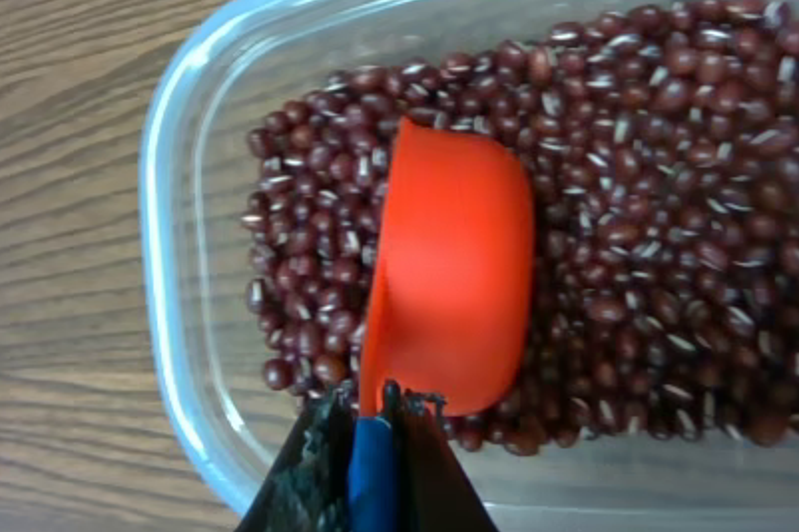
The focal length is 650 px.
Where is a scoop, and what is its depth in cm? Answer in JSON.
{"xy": [447, 311], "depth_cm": 12.3}
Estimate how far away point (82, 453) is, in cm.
24.7
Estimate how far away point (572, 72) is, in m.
0.144
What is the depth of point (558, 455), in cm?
17.8
